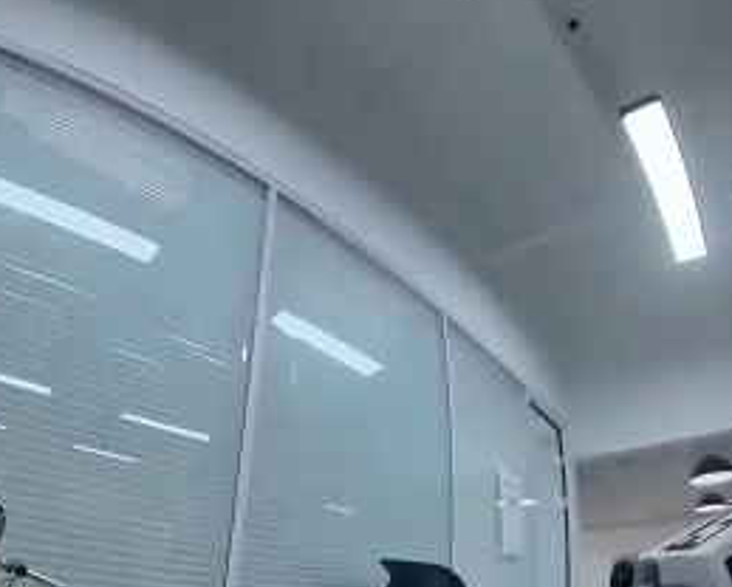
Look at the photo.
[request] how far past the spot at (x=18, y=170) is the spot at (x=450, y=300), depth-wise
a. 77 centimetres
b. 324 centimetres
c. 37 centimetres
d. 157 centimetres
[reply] d
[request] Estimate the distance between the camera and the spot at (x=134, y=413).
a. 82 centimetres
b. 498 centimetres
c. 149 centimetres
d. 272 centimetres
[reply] a
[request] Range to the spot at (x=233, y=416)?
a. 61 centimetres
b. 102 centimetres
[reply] b
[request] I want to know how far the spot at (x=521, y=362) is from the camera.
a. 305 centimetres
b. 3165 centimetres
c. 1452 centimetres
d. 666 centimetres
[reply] a
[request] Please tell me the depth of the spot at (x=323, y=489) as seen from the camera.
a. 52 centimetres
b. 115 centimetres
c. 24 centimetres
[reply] b
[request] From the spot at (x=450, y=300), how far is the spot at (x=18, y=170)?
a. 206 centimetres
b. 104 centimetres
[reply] a
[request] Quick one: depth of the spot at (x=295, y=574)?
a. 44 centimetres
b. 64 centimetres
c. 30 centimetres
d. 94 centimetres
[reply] d
